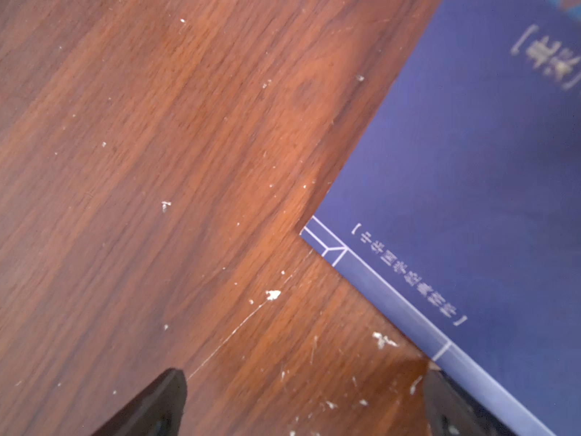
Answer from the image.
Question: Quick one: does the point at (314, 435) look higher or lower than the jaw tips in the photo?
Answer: In the photo, the point at (314, 435) appears lower than the jaw tips.

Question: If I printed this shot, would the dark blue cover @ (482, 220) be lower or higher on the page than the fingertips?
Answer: The dark blue cover @ (482, 220) is higher in the shot.

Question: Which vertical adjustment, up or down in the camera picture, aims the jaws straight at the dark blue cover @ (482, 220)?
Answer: Direction: up.

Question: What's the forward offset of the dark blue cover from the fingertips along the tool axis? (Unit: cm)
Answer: Roughly 1.3 cm.

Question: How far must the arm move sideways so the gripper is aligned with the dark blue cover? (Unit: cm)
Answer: Best guess: 6.1 cm to the right.

